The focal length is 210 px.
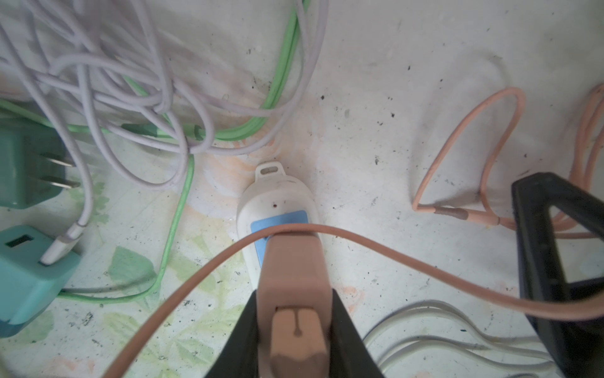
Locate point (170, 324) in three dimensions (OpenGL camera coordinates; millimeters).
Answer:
(-99, -108, -171)

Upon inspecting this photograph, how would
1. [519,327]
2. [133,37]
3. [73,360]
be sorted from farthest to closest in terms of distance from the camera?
[519,327], [73,360], [133,37]

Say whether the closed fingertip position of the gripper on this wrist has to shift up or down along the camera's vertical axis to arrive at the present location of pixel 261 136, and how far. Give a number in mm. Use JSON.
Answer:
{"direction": "up", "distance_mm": 79}

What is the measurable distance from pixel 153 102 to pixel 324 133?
97 millimetres

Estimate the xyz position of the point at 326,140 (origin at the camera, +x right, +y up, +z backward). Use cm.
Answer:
(2.2, 2.6, -14.6)

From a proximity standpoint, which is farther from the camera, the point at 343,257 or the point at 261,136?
the point at 343,257

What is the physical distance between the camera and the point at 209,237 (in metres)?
0.154

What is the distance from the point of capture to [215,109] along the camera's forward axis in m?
0.130

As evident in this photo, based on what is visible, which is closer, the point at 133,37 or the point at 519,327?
the point at 133,37

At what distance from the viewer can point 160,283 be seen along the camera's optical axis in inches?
6.28

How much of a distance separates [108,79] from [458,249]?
26.7cm

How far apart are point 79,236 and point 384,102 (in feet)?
0.691

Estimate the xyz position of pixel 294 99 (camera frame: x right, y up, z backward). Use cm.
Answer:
(0.0, 4.7, -12.8)

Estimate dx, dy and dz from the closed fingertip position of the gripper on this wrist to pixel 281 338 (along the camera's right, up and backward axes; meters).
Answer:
(-0.003, 0.007, 0.030)

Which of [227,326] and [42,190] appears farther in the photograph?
[227,326]

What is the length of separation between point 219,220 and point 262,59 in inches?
4.05

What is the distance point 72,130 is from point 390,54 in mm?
190

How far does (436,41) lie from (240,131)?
13.8 centimetres

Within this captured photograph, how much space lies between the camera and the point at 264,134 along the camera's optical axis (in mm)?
139

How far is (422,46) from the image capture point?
0.452ft

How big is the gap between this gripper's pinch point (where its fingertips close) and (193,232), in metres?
0.093

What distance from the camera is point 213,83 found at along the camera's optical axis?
127 mm

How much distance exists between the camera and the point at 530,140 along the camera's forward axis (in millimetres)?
169

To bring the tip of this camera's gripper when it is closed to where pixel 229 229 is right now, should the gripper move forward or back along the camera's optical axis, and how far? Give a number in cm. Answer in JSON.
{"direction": "forward", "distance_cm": 6.0}

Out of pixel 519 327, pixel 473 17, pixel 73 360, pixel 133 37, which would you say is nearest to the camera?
pixel 133 37

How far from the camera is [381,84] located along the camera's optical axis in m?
0.141

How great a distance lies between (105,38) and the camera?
0.371 ft
